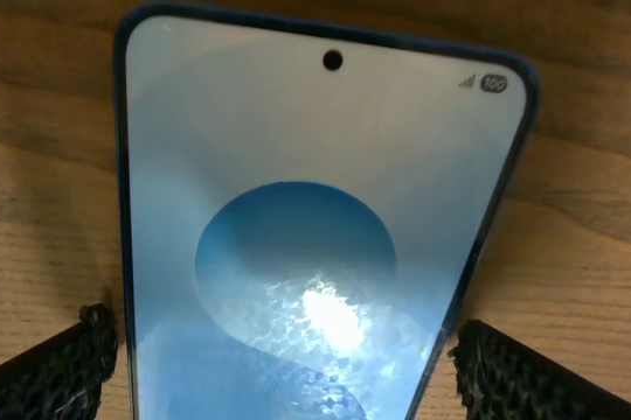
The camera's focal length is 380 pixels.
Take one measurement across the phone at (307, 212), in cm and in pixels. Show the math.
Actual size ≈ 7.8 cm
Opposite edges: (122, 212), (493, 212)
Size in the image = 493 − 122 = 371 px
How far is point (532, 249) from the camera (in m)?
0.089
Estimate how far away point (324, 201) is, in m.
0.077
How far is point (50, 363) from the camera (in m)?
0.076
